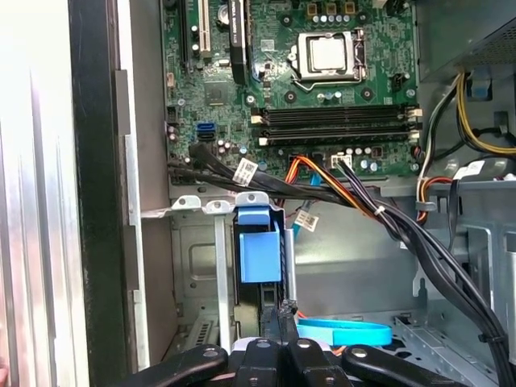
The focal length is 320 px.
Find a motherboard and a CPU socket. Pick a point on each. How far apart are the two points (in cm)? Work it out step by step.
Motherboard: pixel (275, 81), depth ≈ 30.8 cm
CPU socket: pixel (323, 56), depth ≈ 30.6 cm
Offset across the image ≈ 5.2 cm
Depth offset = 30.8 − 30.6 = 0.2 cm
Distance = √(offset across the image² + depth offset²) = √(5.2² + 0.2²) = 5.2 cm
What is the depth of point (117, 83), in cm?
15.2
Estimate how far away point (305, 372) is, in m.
0.09
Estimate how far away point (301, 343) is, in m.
0.12
